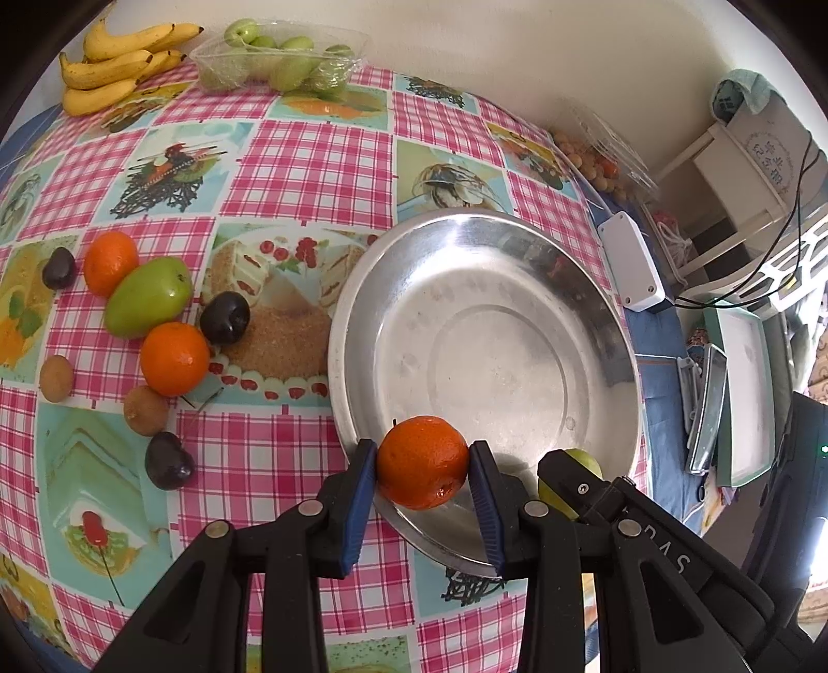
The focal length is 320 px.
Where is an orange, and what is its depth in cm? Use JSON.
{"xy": [424, 456], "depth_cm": 10.7}
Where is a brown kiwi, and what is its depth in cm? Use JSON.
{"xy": [153, 417], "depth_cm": 11.0}
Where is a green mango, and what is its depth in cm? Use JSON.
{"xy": [153, 295], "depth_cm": 11.3}
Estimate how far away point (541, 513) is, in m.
0.073
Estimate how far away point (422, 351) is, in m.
0.192
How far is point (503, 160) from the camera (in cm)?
29.1
